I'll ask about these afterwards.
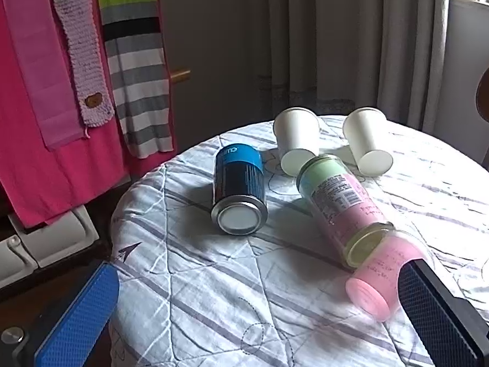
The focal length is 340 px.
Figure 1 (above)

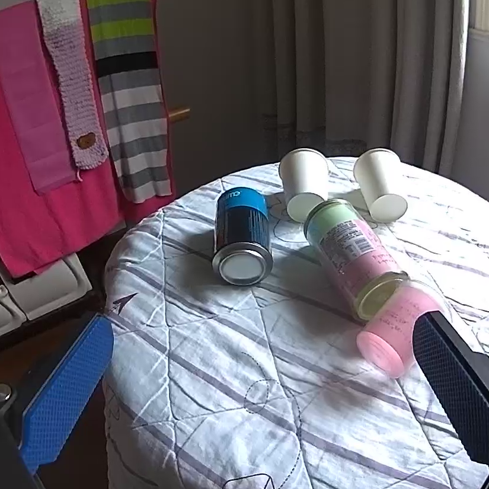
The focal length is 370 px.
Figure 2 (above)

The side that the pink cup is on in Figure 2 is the right.
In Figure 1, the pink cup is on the right.
